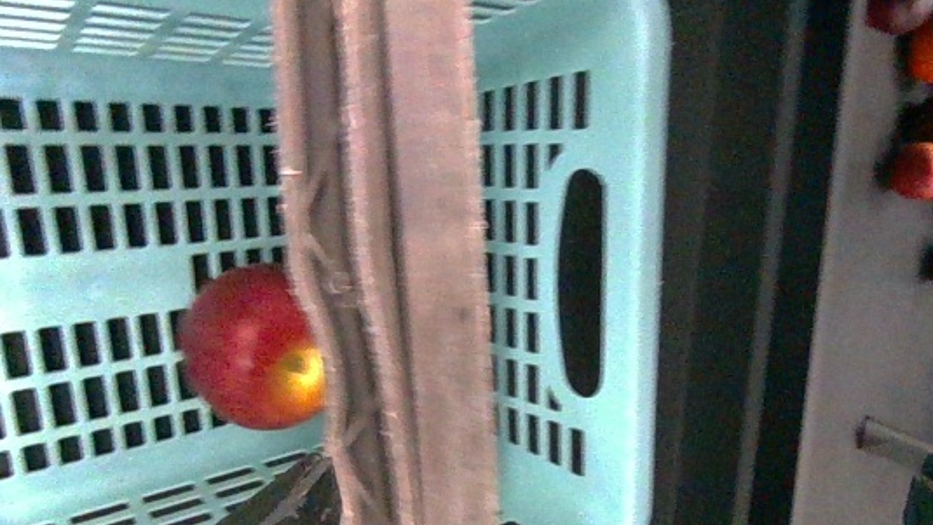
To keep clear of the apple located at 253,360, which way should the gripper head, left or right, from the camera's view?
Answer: Right.
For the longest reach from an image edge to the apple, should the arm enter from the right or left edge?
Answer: Right.
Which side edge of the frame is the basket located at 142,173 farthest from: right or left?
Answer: Right.
